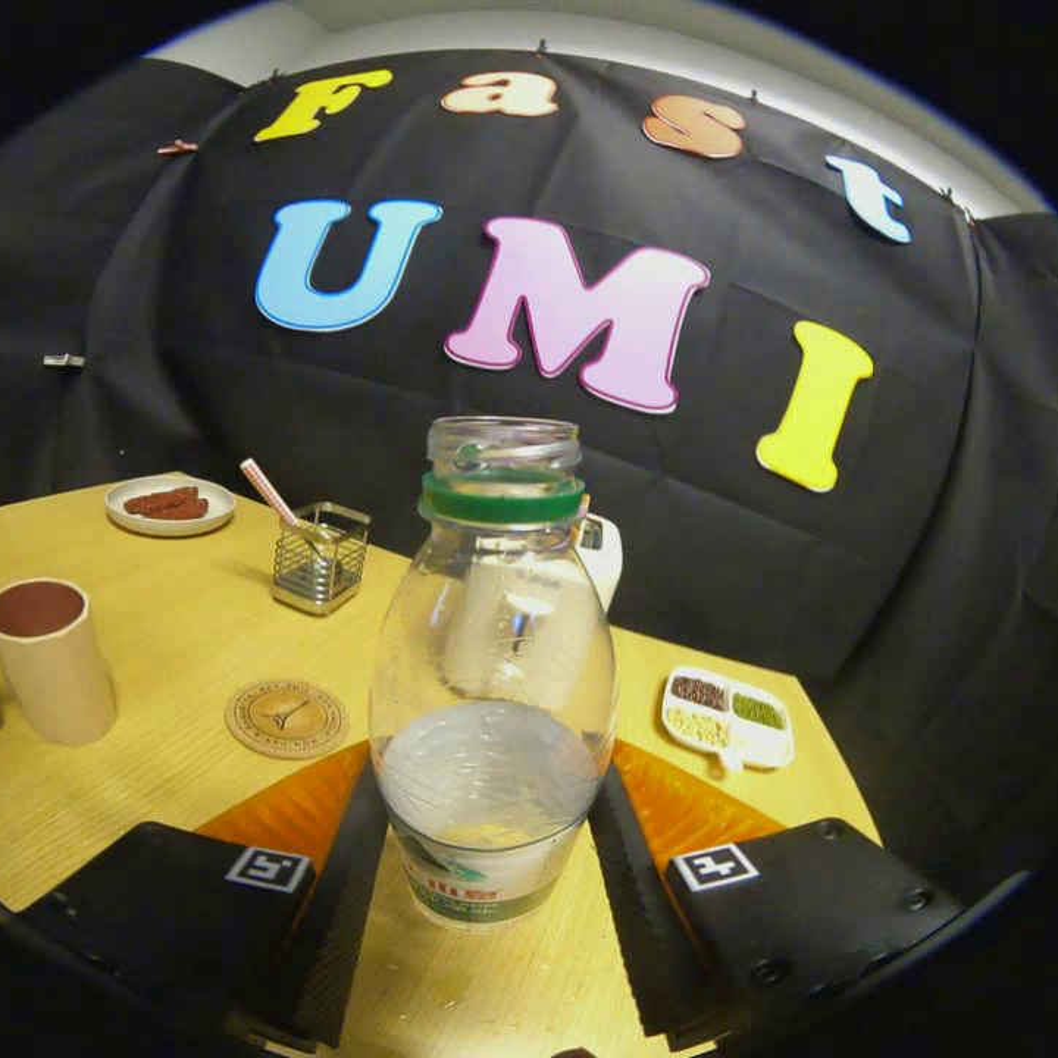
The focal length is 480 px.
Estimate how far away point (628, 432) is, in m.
0.657
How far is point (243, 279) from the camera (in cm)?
68.3
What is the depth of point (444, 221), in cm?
61.0
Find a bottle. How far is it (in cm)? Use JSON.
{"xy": [497, 666], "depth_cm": 9.3}
